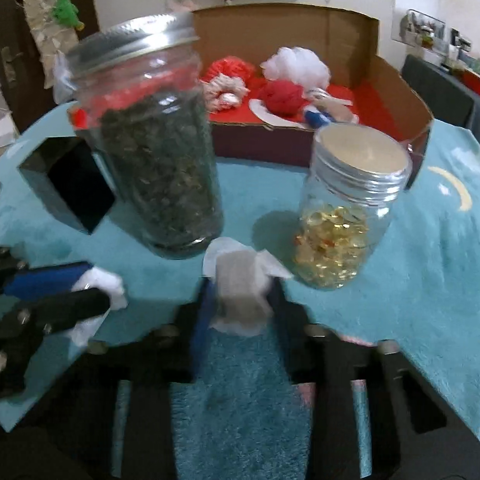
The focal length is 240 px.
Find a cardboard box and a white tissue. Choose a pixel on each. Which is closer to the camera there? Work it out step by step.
Cardboard box: at (251, 33), depth ≈ 29.9 cm
White tissue: at (242, 273), depth ≈ 11.6 cm
Comparison: 11.6 < 29.9
Answer: white tissue
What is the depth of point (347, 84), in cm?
31.9
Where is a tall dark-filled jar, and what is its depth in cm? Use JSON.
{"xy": [135, 72], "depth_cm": 6.3}
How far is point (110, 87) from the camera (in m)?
0.065
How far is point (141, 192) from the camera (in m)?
0.102
